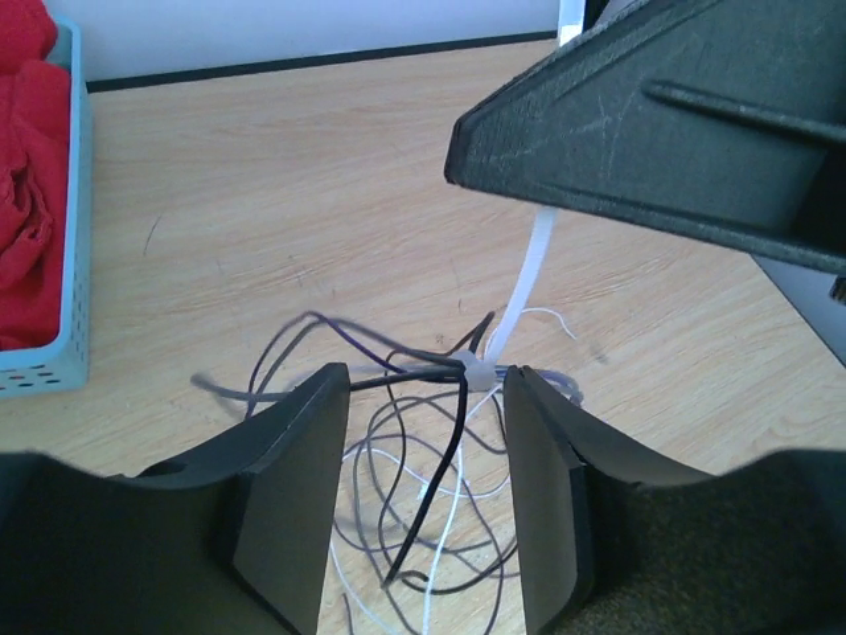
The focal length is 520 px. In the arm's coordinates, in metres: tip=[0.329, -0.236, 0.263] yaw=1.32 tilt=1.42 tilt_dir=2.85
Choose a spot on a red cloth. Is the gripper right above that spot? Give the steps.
Red cloth: pixel (33, 85)
Going straight down, the gripper lands at: (312, 525)
Error right in the picture ≈ -0.230 m
Error up in the picture ≈ 0.259 m
Picture right, in the arm's axes = (cos(yaw), sin(yaw)) = (cos(1.32), sin(1.32)) = (0.248, 0.969)
Picture up, in the arm's axes = (-sin(yaw), cos(yaw)) = (-0.969, 0.248)
Move = error right × picture right + error up × picture up = -0.230 × (0.248, 0.969) + 0.259 × (-0.969, 0.248) = (-0.308, -0.159) m
New position = tip + move = (0.329, -0.236) + (-0.308, -0.159) = (0.021, -0.395) m
Distance to move = √((-0.308)² + (-0.159)²) = 0.347 m
Lined up (within 0.02 m)? 0.347 ≥ 0.02, so no
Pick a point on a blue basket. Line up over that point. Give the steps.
Blue basket: pixel (54, 367)
Going straight down, the gripper lands at: (312, 525)
Error right in the picture ≈ -0.170 m
Error up in the picture ≈ 0.074 m
Picture right, in the arm's axes = (cos(yaw), sin(yaw)) = (cos(1.32), sin(1.32)) = (0.248, 0.969)
Picture up, in the arm's axes = (-sin(yaw), cos(yaw)) = (-0.969, 0.248)
Move = error right × picture right + error up × picture up = -0.170 × (0.248, 0.969) + 0.074 × (-0.969, 0.248) = (-0.114, -0.146) m
New position = tip + move = (0.329, -0.236) + (-0.114, -0.146) = (0.215, -0.382) m
Distance to move = √((-0.114)² + (-0.146)²) = 0.185 m
Already lined up (within 0.02 m)? 0.185 ≥ 0.02, so no
